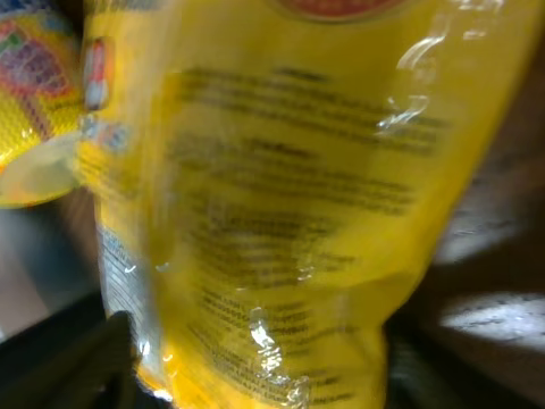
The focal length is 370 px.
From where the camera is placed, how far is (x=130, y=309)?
0.322 feet

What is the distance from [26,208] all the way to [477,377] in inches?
12.24

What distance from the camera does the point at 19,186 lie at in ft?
0.405

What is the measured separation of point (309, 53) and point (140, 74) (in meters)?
0.036

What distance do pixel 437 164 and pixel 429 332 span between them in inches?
1.84

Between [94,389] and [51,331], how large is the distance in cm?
16.7

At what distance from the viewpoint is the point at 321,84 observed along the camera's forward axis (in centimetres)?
5.5

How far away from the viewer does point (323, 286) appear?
0.066 meters

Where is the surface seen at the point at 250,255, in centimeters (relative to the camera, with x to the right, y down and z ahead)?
(-0.4, 0.9, 6.6)

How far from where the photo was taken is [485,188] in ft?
0.220

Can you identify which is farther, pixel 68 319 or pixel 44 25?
pixel 68 319

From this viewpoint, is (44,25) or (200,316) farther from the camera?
(44,25)

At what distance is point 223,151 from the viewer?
0.063 metres

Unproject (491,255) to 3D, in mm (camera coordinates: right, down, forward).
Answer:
(41, 9, 71)

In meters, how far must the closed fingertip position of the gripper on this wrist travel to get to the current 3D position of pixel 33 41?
0.112

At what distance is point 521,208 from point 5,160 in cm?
13.6

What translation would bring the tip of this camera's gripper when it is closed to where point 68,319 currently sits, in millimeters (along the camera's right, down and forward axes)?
(-118, 36, 122)

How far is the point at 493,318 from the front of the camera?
7.6 cm

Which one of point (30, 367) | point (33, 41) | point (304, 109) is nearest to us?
point (304, 109)

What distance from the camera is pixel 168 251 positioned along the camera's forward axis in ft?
0.252

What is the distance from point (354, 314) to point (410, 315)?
2.8cm

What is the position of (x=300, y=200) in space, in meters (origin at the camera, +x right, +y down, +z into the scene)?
(0.005, -0.001, 0.062)

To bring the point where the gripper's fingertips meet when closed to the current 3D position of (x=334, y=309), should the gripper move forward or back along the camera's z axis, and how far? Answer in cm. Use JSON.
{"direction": "back", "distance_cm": 2.8}

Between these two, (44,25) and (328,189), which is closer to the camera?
(328,189)

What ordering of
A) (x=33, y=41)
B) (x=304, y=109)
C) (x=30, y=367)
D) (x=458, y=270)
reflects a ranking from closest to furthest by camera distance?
(x=304, y=109) < (x=458, y=270) < (x=33, y=41) < (x=30, y=367)

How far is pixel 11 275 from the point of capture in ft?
1.471

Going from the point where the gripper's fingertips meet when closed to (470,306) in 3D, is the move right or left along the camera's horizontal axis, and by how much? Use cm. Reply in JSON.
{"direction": "right", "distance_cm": 4.6}
